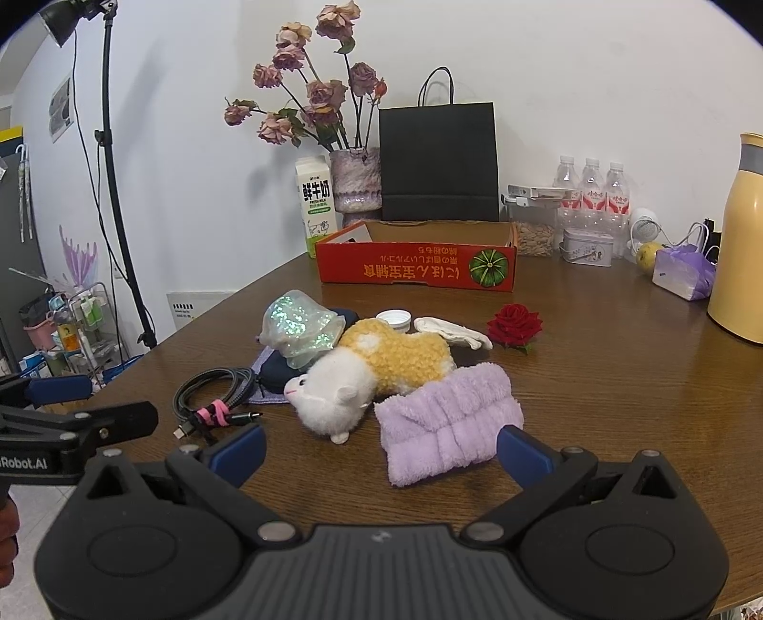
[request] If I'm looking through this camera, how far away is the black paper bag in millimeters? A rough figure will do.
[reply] about 633 mm
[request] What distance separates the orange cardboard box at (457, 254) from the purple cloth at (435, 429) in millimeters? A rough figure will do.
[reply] about 346 mm
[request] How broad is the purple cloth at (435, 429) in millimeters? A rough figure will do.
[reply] about 54 mm
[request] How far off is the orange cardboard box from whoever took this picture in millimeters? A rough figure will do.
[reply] about 493 mm
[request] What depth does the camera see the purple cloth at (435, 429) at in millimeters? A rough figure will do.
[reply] about 207 mm
